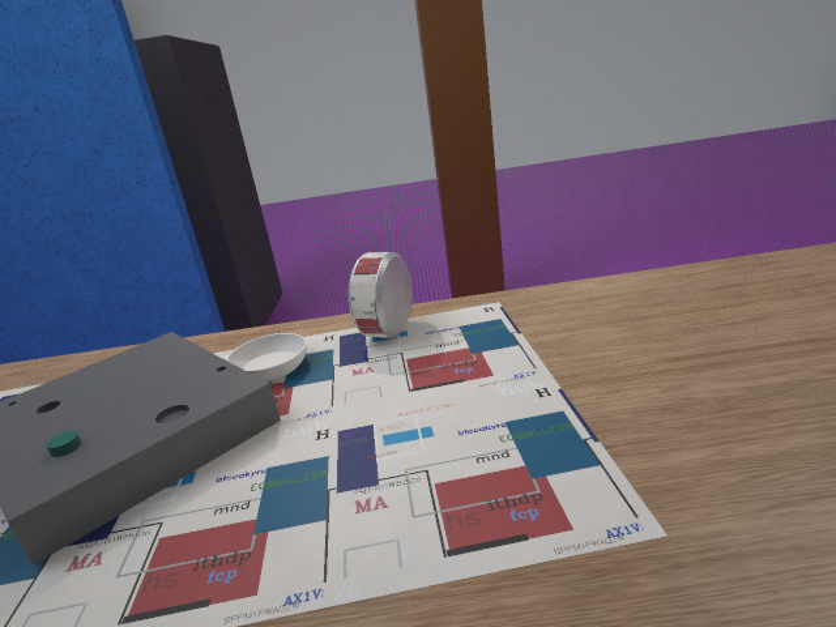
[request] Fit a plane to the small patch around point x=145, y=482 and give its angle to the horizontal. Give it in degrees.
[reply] Roughly 90 degrees.
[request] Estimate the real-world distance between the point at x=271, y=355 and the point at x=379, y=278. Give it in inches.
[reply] Roughly 5in.
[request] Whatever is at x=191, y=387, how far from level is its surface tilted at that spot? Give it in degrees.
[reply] Roughly 0 degrees.
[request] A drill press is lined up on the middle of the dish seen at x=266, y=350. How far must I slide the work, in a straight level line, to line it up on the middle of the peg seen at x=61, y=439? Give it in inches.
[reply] Roughly 7in.
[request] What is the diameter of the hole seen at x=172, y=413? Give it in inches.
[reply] Roughly 1in.
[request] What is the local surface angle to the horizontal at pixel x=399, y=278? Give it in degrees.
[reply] Roughly 90 degrees.
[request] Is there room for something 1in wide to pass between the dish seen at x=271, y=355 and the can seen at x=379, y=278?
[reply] Yes.
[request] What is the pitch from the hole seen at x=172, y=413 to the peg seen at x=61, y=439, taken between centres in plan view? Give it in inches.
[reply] Roughly 3in.
